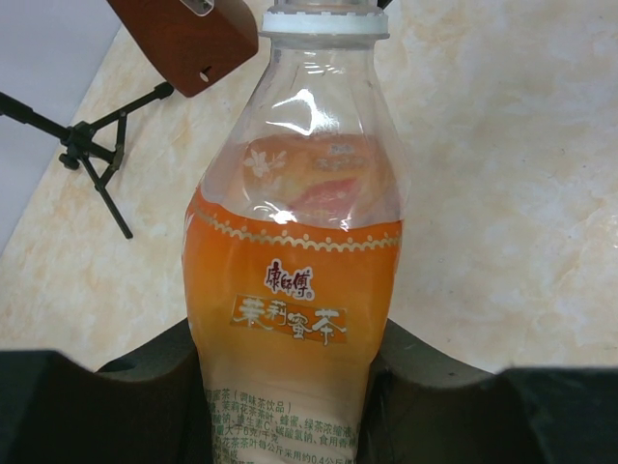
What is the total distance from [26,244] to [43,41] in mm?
277

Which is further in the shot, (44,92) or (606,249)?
(44,92)

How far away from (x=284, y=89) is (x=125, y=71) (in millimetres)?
572

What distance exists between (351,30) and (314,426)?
0.268 ft

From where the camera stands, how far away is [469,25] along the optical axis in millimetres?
333

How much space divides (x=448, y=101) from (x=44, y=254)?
51.2cm

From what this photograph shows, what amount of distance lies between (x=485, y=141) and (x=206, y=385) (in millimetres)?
274

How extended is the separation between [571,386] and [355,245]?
0.165 ft

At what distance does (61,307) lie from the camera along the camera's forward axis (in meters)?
0.48

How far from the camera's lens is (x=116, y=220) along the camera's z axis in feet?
1.46

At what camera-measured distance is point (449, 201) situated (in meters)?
0.30

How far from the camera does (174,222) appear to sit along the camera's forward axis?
0.42 metres

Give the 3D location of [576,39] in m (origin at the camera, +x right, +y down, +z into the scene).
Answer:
(0.182, -0.131, 0.292)

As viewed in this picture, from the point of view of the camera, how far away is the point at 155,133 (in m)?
0.49

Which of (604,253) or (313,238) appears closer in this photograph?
(313,238)

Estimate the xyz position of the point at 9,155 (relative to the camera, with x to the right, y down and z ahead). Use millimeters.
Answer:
(-415, -106, 550)

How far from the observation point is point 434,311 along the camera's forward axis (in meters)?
0.28

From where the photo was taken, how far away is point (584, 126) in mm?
274

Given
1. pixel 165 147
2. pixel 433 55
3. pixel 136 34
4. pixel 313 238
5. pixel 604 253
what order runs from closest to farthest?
pixel 313 238 < pixel 604 253 < pixel 433 55 < pixel 136 34 < pixel 165 147

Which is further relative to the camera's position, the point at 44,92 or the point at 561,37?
the point at 44,92

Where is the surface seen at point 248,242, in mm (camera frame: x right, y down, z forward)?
(-12, 2, 84)

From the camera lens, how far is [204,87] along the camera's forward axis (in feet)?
1.52

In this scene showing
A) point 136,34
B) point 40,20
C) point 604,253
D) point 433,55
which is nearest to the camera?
point 604,253
